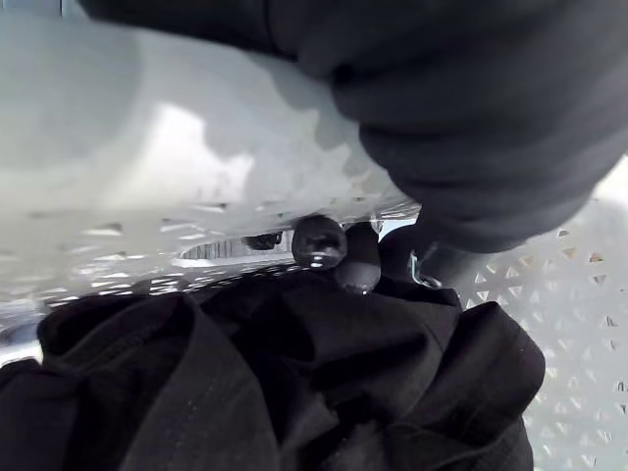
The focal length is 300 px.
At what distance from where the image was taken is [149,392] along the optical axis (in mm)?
67

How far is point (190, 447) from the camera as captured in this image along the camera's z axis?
0.217 ft

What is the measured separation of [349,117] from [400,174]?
0.017 metres

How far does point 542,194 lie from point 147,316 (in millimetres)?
105

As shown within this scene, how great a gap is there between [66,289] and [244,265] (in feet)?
0.174

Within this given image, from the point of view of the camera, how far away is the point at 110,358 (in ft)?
0.253

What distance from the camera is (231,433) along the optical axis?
0.240ft

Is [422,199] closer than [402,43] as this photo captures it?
No

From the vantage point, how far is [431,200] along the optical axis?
0.073m

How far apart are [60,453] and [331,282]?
0.091 metres

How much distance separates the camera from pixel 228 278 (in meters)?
0.129

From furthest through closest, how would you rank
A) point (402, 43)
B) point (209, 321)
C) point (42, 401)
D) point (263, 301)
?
point (263, 301) → point (209, 321) → point (42, 401) → point (402, 43)

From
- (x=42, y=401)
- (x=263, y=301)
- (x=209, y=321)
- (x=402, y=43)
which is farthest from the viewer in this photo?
(x=263, y=301)

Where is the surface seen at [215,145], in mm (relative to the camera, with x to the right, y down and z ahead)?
(-19, -18, 54)

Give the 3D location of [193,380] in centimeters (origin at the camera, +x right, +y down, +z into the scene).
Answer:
(-3.1, 3.3, 7.2)

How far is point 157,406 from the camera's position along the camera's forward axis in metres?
0.065

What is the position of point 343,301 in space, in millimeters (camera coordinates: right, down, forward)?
(9, 23, 118)

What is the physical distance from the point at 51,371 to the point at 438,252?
111 mm

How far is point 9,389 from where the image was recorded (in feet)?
0.210

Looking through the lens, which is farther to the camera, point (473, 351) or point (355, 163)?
point (473, 351)

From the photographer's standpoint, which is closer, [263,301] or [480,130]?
[480,130]

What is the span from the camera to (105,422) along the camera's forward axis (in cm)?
6.4

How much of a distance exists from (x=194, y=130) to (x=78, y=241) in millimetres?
36
